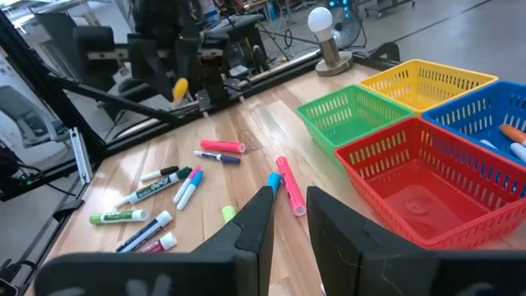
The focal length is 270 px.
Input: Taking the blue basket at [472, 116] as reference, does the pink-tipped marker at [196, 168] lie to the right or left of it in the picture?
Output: left
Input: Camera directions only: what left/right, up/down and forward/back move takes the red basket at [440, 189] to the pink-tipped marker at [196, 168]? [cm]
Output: left by 31.9, up by 0.8, forward by 20.2
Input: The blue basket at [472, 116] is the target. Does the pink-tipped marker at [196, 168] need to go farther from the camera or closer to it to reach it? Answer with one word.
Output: closer
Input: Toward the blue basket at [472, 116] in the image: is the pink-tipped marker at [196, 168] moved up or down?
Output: up
